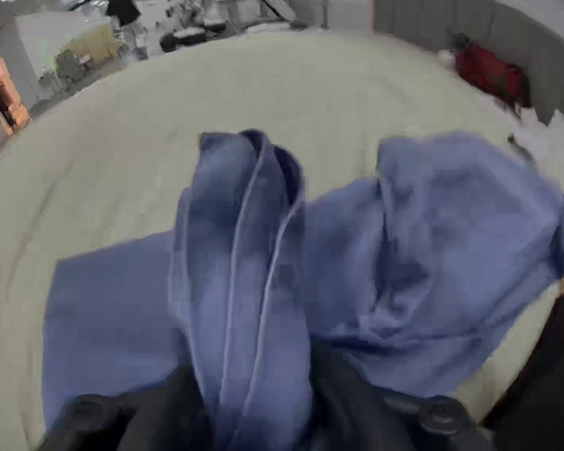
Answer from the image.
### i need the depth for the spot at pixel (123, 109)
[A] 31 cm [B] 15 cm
A

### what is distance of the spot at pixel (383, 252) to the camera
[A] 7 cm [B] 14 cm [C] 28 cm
B

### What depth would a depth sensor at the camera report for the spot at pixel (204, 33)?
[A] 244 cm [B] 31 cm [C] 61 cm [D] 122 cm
A

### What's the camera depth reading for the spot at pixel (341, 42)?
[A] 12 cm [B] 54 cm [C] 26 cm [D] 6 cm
B

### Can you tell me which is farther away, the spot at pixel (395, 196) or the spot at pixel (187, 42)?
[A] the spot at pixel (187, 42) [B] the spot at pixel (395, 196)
A

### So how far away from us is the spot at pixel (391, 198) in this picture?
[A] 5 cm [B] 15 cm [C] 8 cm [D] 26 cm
B

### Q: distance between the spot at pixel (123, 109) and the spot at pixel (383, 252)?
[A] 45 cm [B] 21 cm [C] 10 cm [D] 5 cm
A

